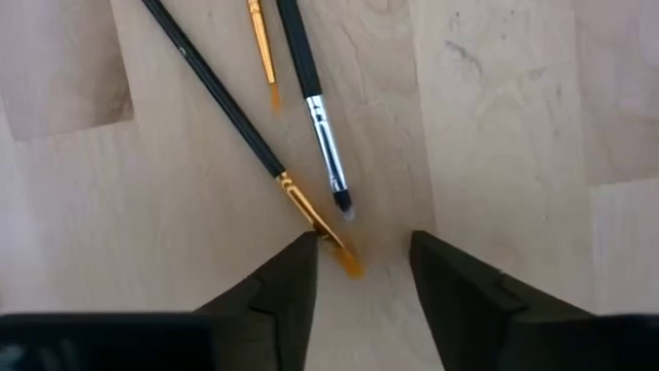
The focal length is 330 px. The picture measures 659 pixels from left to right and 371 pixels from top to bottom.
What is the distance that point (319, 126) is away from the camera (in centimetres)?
10.1

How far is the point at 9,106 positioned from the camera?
113mm

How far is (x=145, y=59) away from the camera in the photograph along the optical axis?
0.344 ft

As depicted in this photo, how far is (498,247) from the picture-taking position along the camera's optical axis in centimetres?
10.1

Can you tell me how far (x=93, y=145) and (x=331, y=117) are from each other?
0.081m

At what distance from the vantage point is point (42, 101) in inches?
4.37

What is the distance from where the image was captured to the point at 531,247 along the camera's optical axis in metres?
0.100

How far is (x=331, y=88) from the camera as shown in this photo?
100mm

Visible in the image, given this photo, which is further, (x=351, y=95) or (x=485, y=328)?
(x=351, y=95)

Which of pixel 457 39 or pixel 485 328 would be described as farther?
pixel 457 39

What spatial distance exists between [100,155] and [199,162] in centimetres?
3.5

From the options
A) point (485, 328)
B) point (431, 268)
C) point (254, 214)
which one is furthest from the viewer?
point (254, 214)

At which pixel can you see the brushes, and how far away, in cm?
[320,134], 10.1 cm

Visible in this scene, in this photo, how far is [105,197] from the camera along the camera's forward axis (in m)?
0.113

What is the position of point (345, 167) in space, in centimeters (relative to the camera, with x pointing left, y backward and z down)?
(-0.5, -10.2, -0.6)

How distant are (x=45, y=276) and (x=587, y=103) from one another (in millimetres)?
187

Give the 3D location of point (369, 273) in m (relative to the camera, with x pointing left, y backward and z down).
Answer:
(-0.012, -0.106, 0.027)

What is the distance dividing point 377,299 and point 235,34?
0.094m
